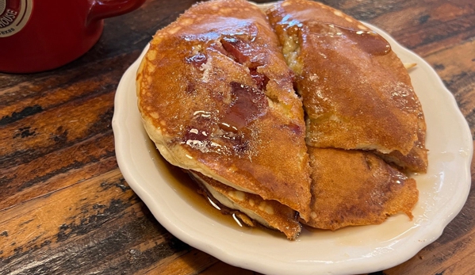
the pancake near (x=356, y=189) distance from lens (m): 0.381
